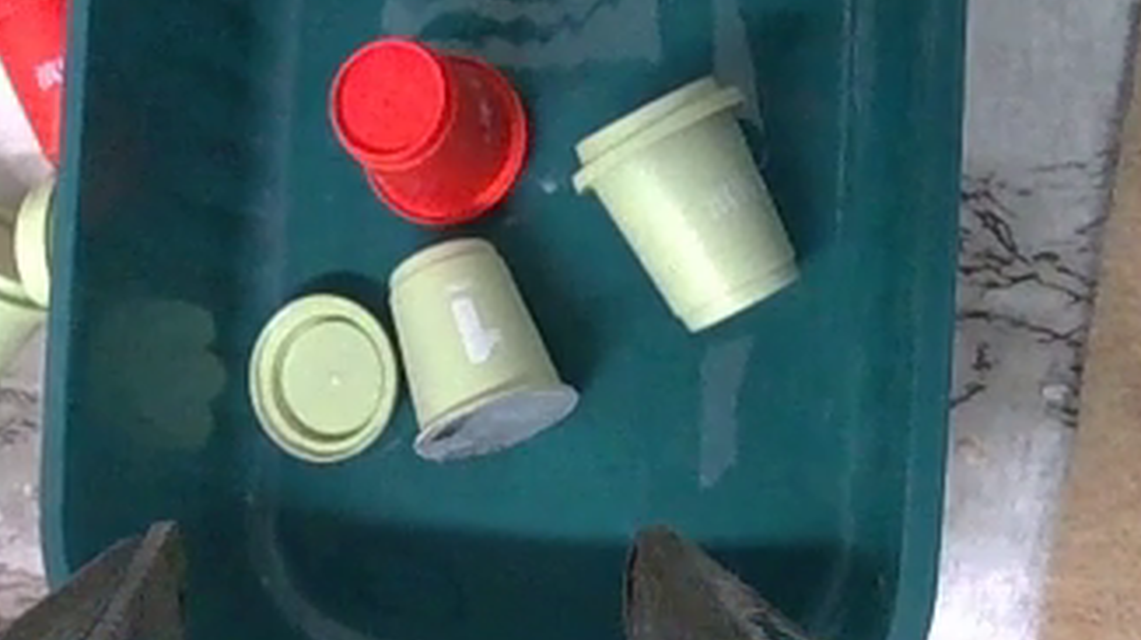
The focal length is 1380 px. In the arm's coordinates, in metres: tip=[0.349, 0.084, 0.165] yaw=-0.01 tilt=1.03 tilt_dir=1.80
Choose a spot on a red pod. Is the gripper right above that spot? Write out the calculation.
Red pod: pixel (435, 127)
Spot straight below the gripper: (662, 561)
Gap right in the picture: about -0.032 m
Gap up in the picture: about 0.083 m
Picture right, in the arm's axes = (cos(yaw), sin(yaw)) = (cos(-0.01), sin(-0.01)) = (1.000, -0.010)
Picture up, in the arm's axes = (-sin(yaw), cos(yaw)) = (0.010, 1.000)
Move = gap right * picture right + gap up * picture up = -0.032 * (1.000, -0.010) + 0.083 * (0.010, 1.000) = (-0.031, 0.083) m
New position = tip + move = (0.349, 0.084) + (-0.031, 0.083) = (0.318, 0.167) m
Distance to move = sqrt((-0.031)^2 + 0.083^2) = 0.089 m
Lined up (within 0.02 m)? 0.089 >= 0.02, so no
